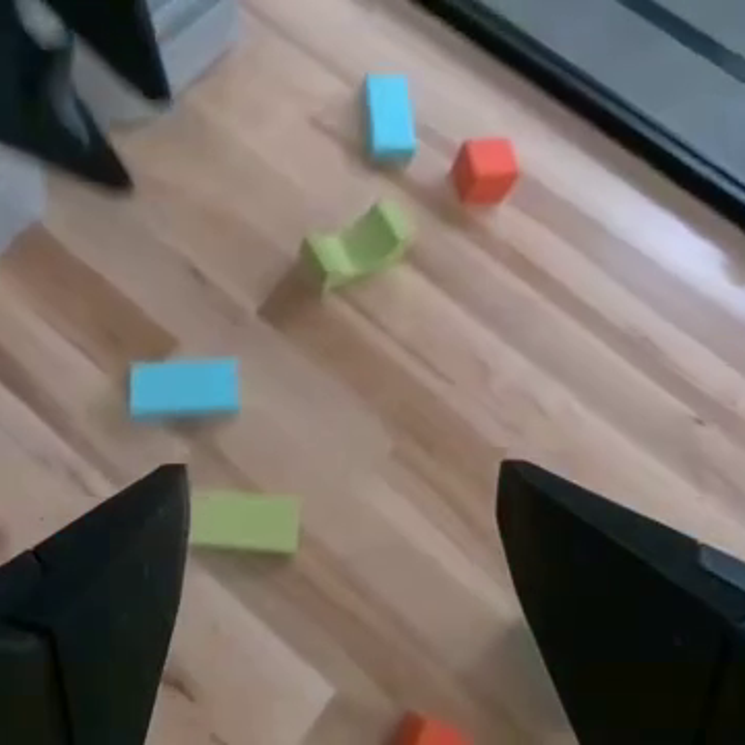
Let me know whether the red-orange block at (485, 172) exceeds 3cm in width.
Yes
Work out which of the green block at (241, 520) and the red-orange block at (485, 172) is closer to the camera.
The green block
